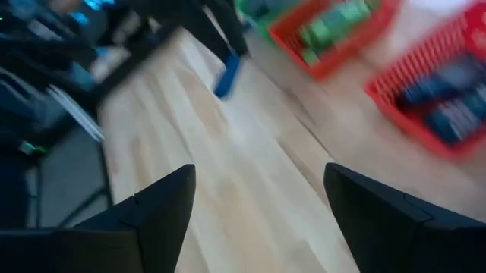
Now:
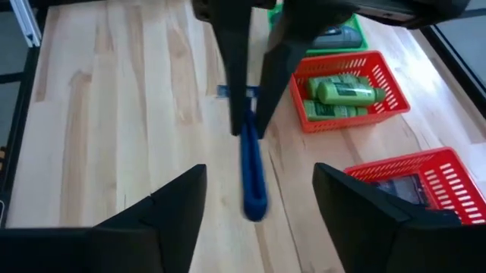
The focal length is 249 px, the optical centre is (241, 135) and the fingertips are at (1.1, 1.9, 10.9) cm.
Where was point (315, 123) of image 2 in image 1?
[320, 66]
